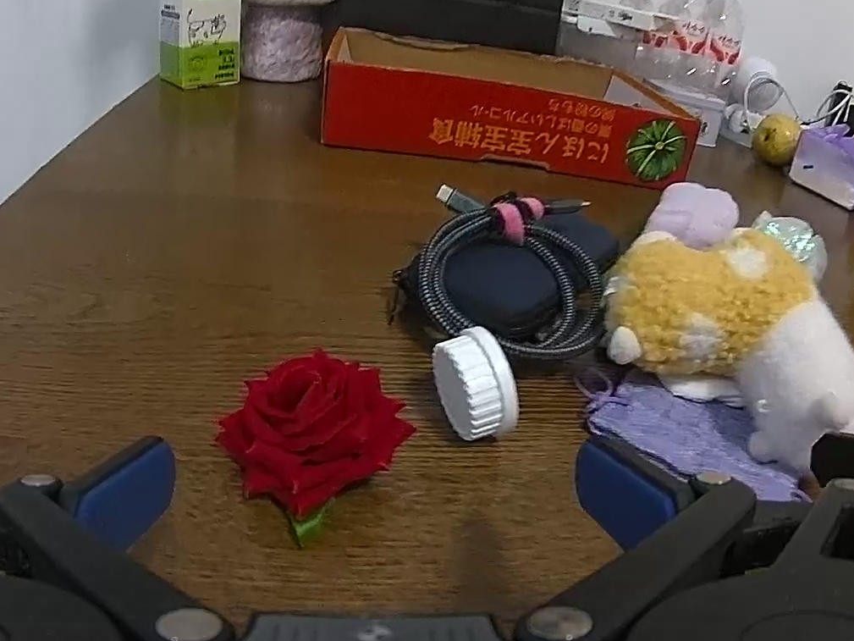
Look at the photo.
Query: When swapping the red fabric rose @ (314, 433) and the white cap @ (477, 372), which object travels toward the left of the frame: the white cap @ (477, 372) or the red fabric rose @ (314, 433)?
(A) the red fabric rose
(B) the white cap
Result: (B)
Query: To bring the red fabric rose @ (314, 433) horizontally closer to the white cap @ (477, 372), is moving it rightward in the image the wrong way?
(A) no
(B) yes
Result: (A)
